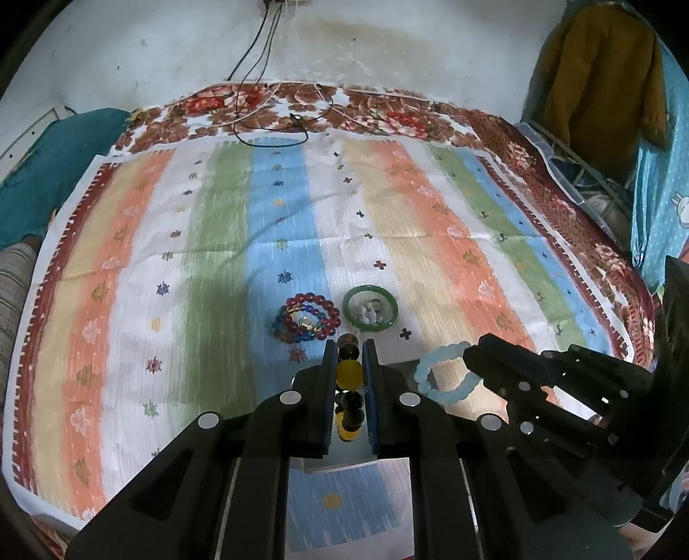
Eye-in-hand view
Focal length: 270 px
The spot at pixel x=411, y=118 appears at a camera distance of seventy-seven centimetres.
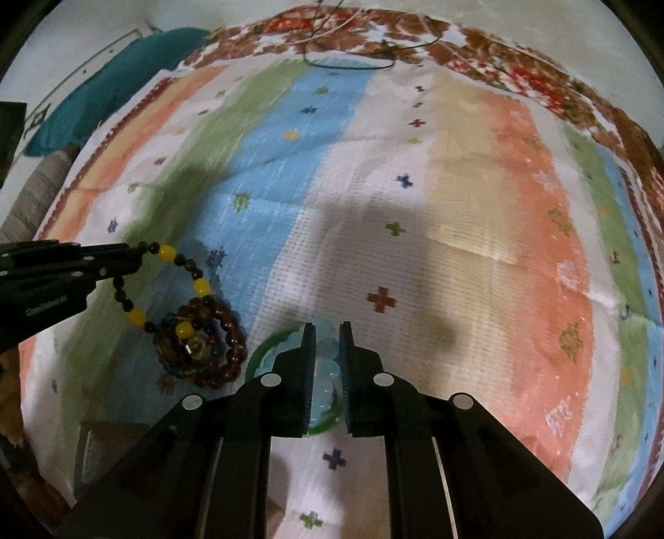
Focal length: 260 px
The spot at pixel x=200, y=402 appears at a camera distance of six centimetres.
